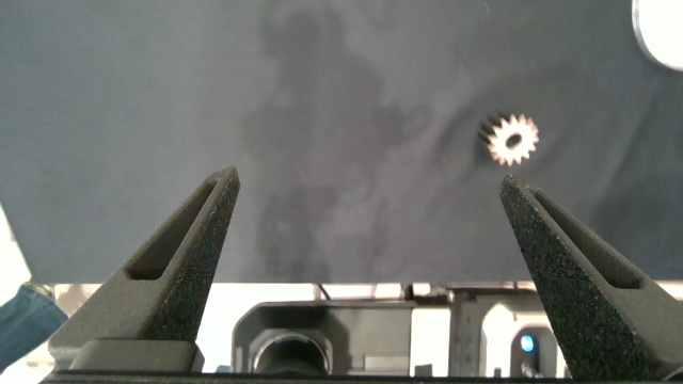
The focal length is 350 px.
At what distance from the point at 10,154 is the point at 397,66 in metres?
0.333

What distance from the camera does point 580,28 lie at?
27.5 cm

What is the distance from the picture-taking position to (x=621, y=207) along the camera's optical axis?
0.356 meters

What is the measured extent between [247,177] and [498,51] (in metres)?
0.238

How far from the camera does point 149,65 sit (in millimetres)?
266

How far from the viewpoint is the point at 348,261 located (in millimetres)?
365

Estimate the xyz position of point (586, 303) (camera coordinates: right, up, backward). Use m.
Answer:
(0.058, -0.026, -0.081)

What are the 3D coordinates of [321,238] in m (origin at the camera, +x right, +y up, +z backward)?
(-0.020, -0.047, -0.350)

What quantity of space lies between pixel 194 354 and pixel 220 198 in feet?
0.179

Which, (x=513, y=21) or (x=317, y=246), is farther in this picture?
(x=317, y=246)

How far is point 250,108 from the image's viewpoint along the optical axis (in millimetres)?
286

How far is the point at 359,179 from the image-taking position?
322 millimetres

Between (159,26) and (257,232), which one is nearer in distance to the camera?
(159,26)

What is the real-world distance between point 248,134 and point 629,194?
380mm

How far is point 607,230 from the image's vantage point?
0.368 meters

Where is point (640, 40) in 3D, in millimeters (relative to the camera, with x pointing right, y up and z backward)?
(242, 123, -278)

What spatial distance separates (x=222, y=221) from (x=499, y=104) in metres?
0.269

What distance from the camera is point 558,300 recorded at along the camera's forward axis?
92 mm

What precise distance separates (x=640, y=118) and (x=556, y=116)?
0.269 ft

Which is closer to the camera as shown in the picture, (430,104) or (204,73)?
(204,73)

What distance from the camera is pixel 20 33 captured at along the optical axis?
0.251 m
